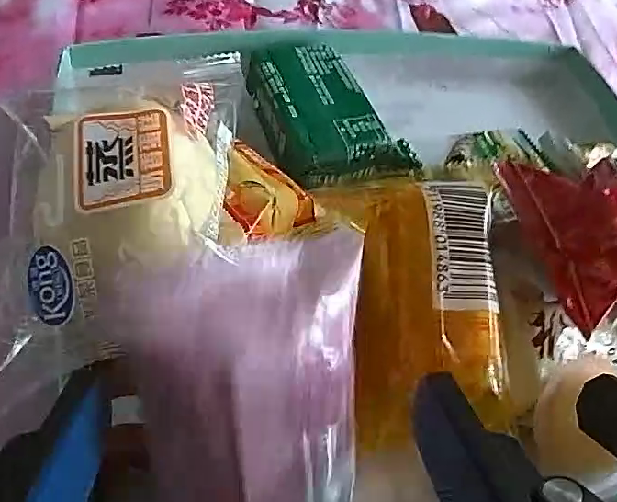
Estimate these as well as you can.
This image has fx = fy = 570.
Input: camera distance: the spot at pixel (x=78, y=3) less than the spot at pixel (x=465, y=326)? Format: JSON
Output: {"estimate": false}
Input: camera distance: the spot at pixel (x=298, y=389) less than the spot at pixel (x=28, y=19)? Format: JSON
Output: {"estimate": true}
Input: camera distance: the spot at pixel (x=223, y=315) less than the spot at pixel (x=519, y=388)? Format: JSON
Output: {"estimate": true}
